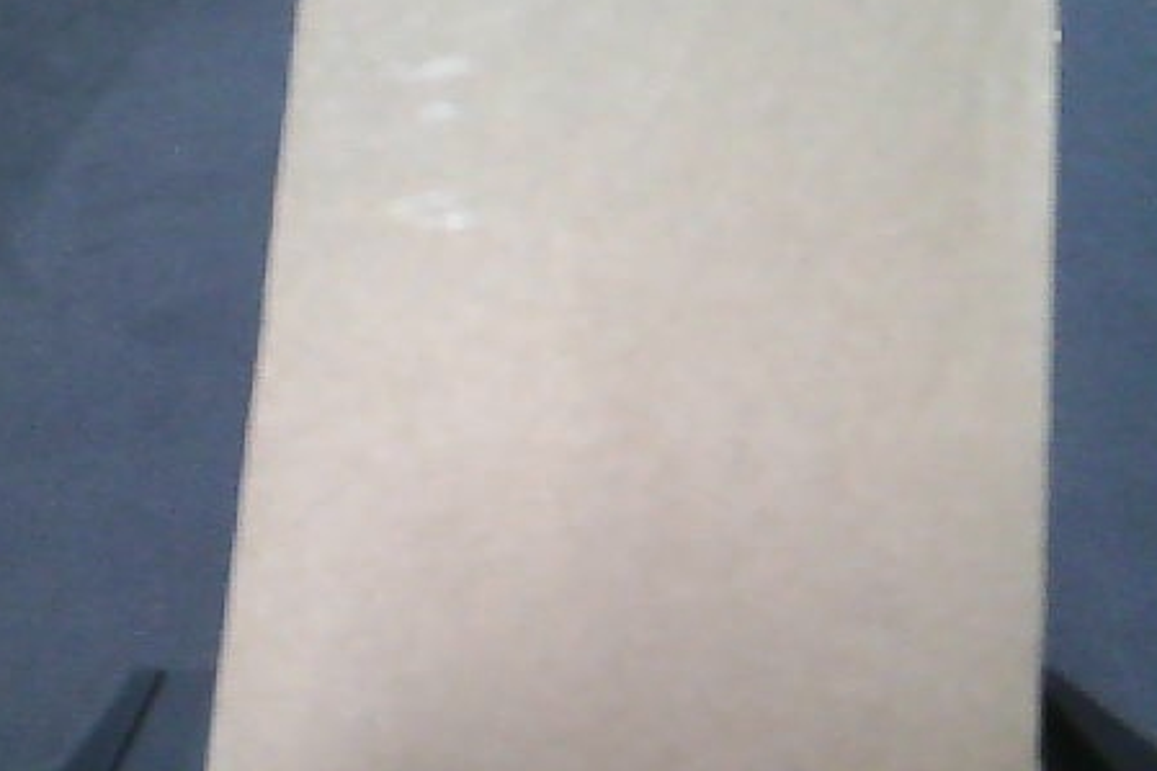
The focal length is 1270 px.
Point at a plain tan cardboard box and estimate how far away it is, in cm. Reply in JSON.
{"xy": [627, 746], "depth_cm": 7.8}
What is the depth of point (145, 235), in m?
0.74
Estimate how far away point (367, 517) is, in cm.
8.0
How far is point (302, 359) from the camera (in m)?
0.08
